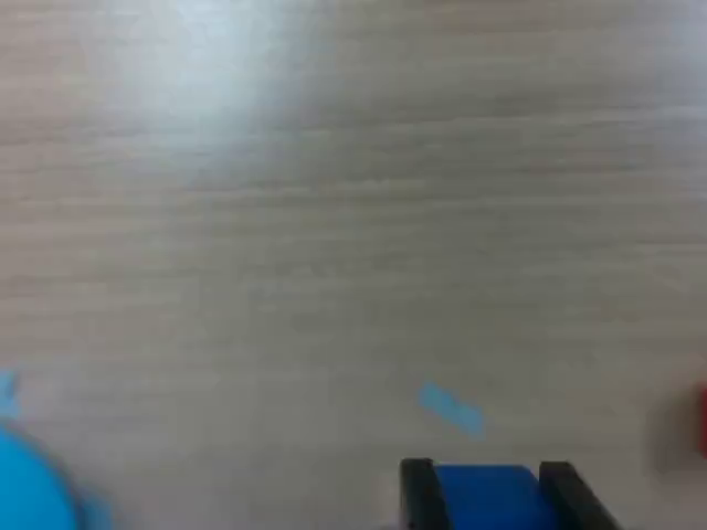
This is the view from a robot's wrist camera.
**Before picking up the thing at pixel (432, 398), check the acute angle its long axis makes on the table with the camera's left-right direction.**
30 degrees

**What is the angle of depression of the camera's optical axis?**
80 degrees

